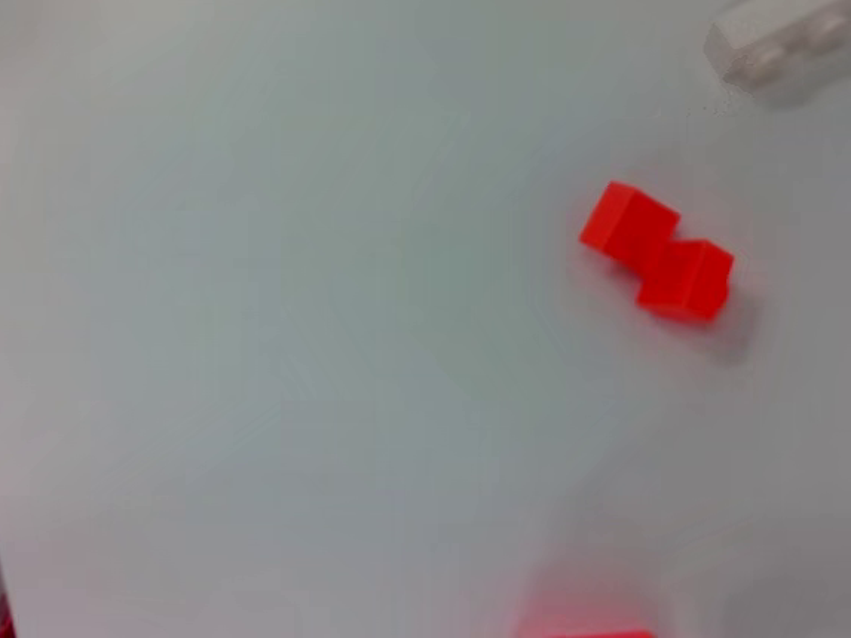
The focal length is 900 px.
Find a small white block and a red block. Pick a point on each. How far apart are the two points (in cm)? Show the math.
Small white block: pixel (796, 15), depth ≈ 20.8 cm
Red block: pixel (631, 226), depth ≈ 20.5 cm
Offset across the image ≈ 6.2 cm
Depth offset = 20.8 - 20.5 = 0.3 cm
Distance = sqrt(offset across the image^2 + depth offset^2) = sqrt(6.2^2 + 0.3^2) = 6.2 cm
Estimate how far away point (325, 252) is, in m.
0.227
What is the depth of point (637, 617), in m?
0.201
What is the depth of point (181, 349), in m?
0.228
